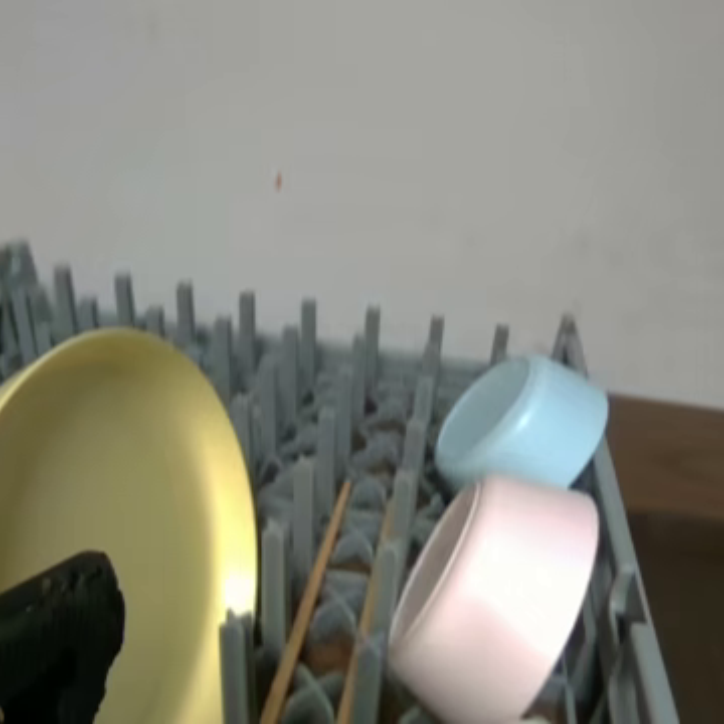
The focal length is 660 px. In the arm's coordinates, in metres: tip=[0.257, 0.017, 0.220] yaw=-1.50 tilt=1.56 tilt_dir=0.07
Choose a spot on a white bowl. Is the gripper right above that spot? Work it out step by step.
White bowl: at (495, 592)
Where the gripper would land: below the picture
Error right in the picture ≈ 0.040 m
Error up in the picture ≈ 0.108 m
Picture right, in the arm's axes = (cos(yaw), sin(yaw)) = (cos(-1.50), sin(-1.50)) = (0.071, -0.997)
Picture up, in the arm's axes = (-sin(yaw), cos(yaw)) = (0.997, 0.071)
Move = error right × picture right + error up × picture up = 0.040 × (0.071, -0.997) + 0.108 × (0.997, 0.071) = (0.111, -0.032) m
Goal = tip + move = (0.257, 0.017) + (0.111, -0.032) = (0.368, -0.015) m
Distance to move = √(0.111² + (-0.032)²) = 0.116 m
Lined up (within 0.02 m)? 0.116 ≥ 0.02, so no
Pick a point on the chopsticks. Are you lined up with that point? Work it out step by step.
Chopsticks: at (306, 616)
Where the gripper would land: below the picture
Error right in the picture ≈ -0.038 m
Error up in the picture ≈ 0.178 m
Picture right, in the arm's axes = (cos(yaw), sin(yaw)) = (cos(-1.50), sin(-1.50)) = (0.071, -0.997)
Picture up, in the arm's axes = (-sin(yaw), cos(yaw)) = (0.997, 0.071)
Move = error right × picture right + error up × picture up = -0.038 × (0.071, -0.997) + 0.178 × (0.997, 0.071) = (0.175, 0.051) m
Goal = tip + move = (0.257, 0.017) + (0.175, 0.051) = (0.432, 0.068) m
Distance to move = √(0.175² + 0.051²) = 0.182 m
Lined up (within 0.02 m)? 0.182 ≥ 0.02, so no
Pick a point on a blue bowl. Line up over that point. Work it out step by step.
Blue bowl: at (523, 419)
Where the gripper would land: below the picture
Error right in the picture ≈ 0.068 m
Error up in the picture ≈ 0.244 m
Picture right, in the arm's axes = (cos(yaw), sin(yaw)) = (cos(-1.50), sin(-1.50)) = (0.071, -0.997)
Picture up, in the arm's axes = (-sin(yaw), cos(yaw)) = (0.997, 0.071)
Move = error right × picture right + error up × picture up = 0.068 × (0.071, -0.997) + 0.244 × (0.997, 0.071) = (0.248, -0.050) m
Goal = tip + move = (0.257, 0.017) + (0.248, -0.050) = (0.505, -0.033) m
Distance to move = √(0.248² + (-0.050)²) = 0.253 m
Lined up before moving (within 0.02 m)? 0.253 ≥ 0.02, so no
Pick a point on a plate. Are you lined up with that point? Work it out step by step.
Plate: at (81, 501)
Where the gripper would land: below the picture
Error right in the picture ≈ -0.119 m
Error up in the picture ≈ 0.124 m
Picture right, in the arm's axes = (cos(yaw), sin(yaw)) = (cos(-1.50), sin(-1.50)) = (0.071, -0.997)
Picture up, in the arm's axes = (-sin(yaw), cos(yaw)) = (0.997, 0.071)
Move = error right × picture right + error up × picture up = -0.119 × (0.071, -0.997) + 0.124 × (0.997, 0.071) = (0.115, 0.127) m
Goal = tip + move = (0.257, 0.017) + (0.115, 0.127) = (0.372, 0.144) m
Distance to move = √(0.115² + 0.127²) = 0.171 m
Lined up (within 0.02 m)? 0.171 ≥ 0.02, so no
